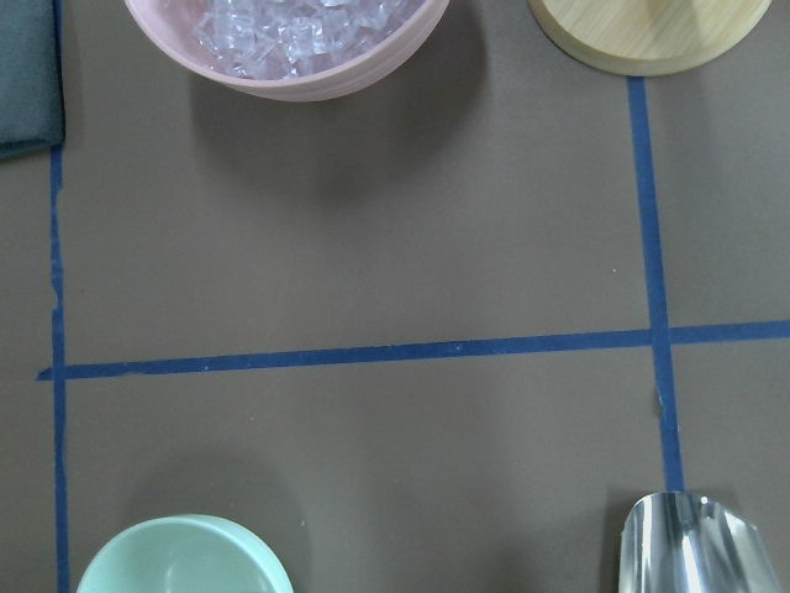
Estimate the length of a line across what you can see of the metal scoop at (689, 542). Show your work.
True size ≈ 7.6 cm
Edges: (621, 542), (760, 542)
Apparent size = 760 − 621 = 139 px
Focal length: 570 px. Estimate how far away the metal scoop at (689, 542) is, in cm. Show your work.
Depth = focal length × true size / apparent size = 570 × 7.6 / 139 = 31.2 cm
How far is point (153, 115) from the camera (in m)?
0.405
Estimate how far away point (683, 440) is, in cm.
33.2
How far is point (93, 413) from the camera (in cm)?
39.9
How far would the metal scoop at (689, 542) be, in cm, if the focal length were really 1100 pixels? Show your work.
Depth = focal length × true size / apparent size = 1100 × 7.6 / 139 = 60.1 cm
